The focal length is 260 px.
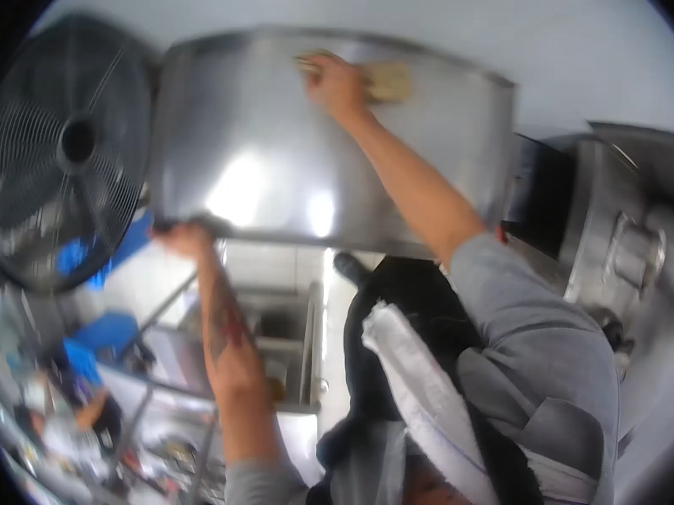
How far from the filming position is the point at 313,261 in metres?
1.375

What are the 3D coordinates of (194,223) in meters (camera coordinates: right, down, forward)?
(-0.252, -0.052, 0.403)

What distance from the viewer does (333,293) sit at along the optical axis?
354.3cm

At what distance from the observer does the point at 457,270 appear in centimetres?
28.4

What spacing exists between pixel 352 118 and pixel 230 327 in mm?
369

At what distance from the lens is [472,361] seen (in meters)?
0.211

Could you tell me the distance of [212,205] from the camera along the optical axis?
49.2 centimetres

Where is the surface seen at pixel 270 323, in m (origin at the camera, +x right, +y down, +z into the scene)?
(-0.339, 0.357, 1.252)

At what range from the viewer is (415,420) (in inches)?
6.54

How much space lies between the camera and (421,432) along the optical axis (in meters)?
0.154

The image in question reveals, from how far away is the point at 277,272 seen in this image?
50.58 inches

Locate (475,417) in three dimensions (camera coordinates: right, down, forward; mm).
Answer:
(102, 123, 143)

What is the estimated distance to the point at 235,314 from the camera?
14.76 inches
